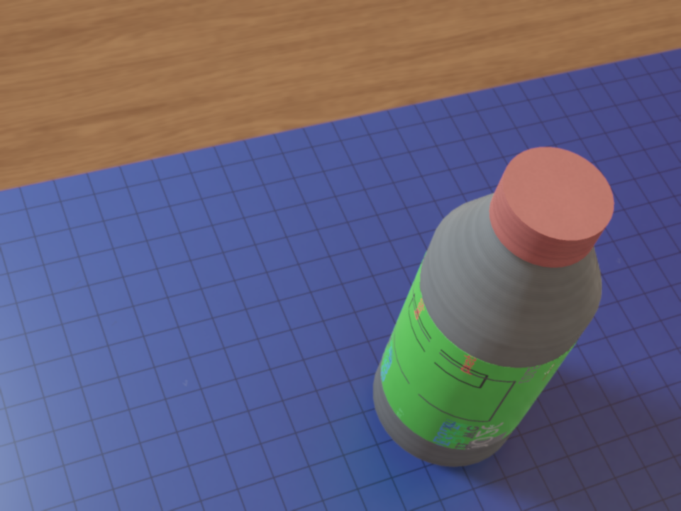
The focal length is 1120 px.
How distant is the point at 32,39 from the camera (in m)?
1.525

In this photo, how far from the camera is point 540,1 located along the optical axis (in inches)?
68.31

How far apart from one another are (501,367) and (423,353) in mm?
27

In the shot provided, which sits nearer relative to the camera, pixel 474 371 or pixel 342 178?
pixel 474 371

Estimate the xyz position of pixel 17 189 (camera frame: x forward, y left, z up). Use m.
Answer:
(0.412, 0.119, 0.024)

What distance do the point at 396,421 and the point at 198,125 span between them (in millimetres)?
1160

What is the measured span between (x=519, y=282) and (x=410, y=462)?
4.07 inches

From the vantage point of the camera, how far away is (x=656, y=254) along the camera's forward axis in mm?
445

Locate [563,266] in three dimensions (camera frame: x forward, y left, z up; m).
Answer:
(0.296, -0.059, -0.003)

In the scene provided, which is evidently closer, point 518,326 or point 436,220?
point 518,326

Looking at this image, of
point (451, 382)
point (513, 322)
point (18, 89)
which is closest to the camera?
point (513, 322)

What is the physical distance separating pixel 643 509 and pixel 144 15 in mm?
1328

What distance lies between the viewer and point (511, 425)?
0.363 meters

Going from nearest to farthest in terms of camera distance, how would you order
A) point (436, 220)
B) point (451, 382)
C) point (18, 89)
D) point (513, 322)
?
1. point (513, 322)
2. point (451, 382)
3. point (436, 220)
4. point (18, 89)

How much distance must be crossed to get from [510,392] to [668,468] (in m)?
0.095

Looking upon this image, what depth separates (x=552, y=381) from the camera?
40.5 centimetres

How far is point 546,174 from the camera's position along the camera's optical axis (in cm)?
29.5

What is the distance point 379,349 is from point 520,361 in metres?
0.092

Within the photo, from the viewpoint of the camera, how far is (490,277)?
0.995 feet

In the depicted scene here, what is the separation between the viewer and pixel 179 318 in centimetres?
39.4

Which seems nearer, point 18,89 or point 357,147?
point 357,147

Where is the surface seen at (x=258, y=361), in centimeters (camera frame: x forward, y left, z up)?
(39.0, 2.8, -3.7)

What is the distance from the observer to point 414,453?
379 millimetres
